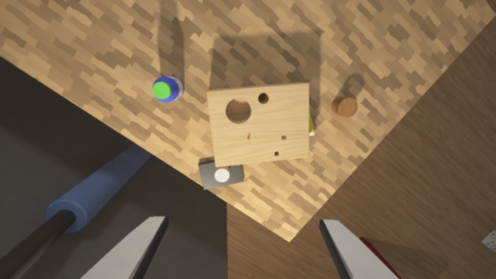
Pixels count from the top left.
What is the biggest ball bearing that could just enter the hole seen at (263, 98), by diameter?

22 mm.

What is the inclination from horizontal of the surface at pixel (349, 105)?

0 degrees.

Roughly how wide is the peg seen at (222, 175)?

33 mm.

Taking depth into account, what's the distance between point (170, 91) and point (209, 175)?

226 mm.

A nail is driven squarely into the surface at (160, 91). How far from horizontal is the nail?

90 degrees.

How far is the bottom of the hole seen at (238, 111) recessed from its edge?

30 mm.

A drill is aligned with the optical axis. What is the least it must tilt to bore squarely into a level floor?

16 degrees.

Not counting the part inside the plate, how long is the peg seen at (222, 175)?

32 mm.

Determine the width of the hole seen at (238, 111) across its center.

52 mm.

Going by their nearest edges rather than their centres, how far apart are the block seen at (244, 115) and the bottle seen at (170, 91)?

54 mm.

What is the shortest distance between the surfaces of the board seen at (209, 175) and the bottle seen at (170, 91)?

160 mm.

